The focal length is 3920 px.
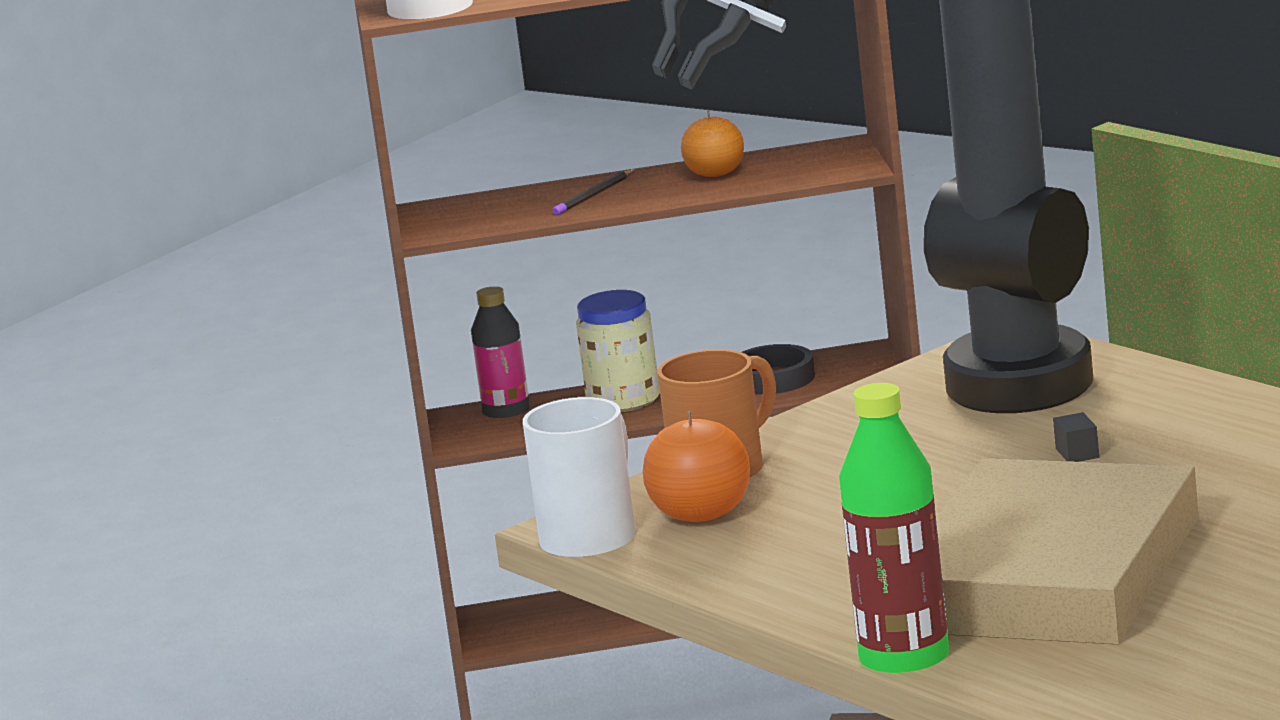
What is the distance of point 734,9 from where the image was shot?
2668 millimetres

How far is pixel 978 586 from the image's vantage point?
2.64 m

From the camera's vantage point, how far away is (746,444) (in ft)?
9.71

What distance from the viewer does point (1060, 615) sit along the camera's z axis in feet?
8.60

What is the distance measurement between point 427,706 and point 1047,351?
6.262ft

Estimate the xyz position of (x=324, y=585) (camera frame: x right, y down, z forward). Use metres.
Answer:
(-0.418, 0.299, 5.205)

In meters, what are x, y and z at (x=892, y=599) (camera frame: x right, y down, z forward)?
(0.167, 0.158, 2.594)

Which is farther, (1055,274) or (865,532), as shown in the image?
(1055,274)

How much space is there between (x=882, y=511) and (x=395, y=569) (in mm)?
2705

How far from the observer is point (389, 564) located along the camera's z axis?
5.25m

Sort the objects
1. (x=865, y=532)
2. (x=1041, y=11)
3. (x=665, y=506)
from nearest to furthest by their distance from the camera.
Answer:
(x=865, y=532) → (x=665, y=506) → (x=1041, y=11)

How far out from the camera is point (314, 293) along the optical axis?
635.2 cm

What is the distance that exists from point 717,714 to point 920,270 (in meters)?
1.56

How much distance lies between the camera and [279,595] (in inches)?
204.37

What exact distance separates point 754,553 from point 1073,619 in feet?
0.98

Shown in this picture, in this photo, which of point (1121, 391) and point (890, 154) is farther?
point (890, 154)

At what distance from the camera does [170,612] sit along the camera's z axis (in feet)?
17.00
